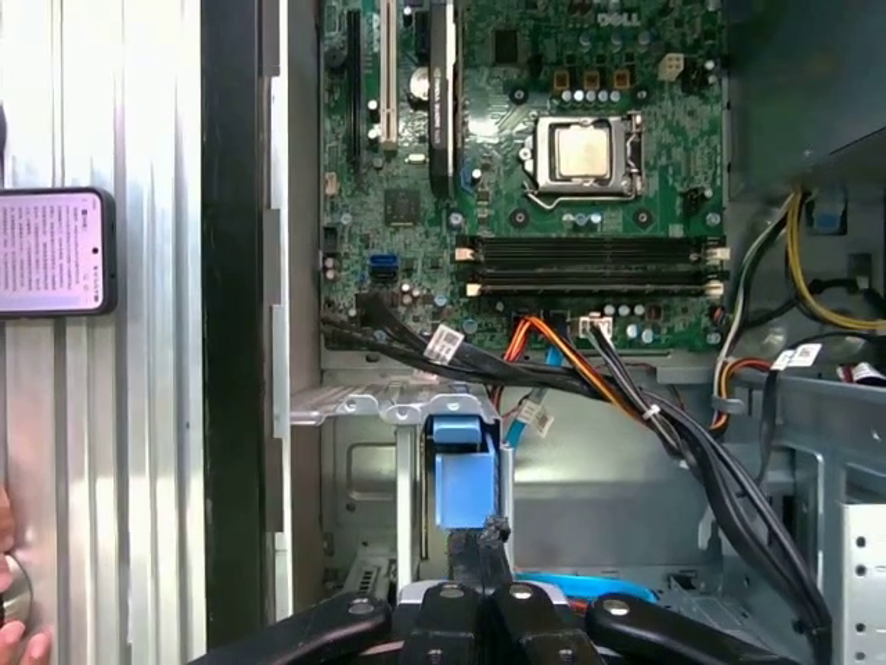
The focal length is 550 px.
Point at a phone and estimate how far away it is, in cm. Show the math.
Pixel: (49, 252)
Edges: (58, 189), (58, 316)
Apparent size = 316 − 189 = 127 px
Physical size ≈ 7.9 cm
Distance = focal length × physical size / apparent size = 550 × 7.9 / 127 = 34.2 cm
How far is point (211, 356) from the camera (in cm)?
17.6
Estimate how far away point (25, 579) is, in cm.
35.3
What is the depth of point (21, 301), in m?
0.340
